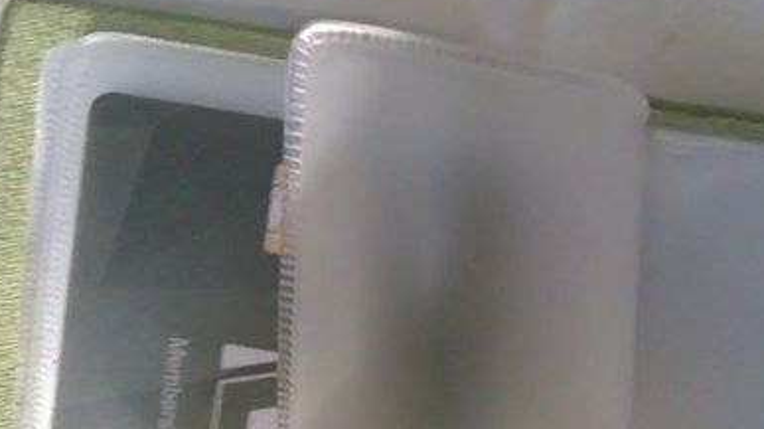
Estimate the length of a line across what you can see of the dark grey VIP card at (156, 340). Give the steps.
Actual span: about 2.7 cm
Endpoints: (64, 331), (276, 353)
Span in the image = sqrt((276 - 64)^2 + (353 - 331)^2) = 213 px
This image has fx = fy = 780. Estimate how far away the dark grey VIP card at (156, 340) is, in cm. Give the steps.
Distance = focal length * actual span / span in the image = 780 * 2.7 / 213 = 9.9 cm
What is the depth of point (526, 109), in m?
0.09
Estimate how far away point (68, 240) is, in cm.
9.7
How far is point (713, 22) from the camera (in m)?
0.11
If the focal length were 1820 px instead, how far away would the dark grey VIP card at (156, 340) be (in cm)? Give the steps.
Distance = focal length * actual span / span in the image = 1820 * 2.7 / 213 = 23.1 cm
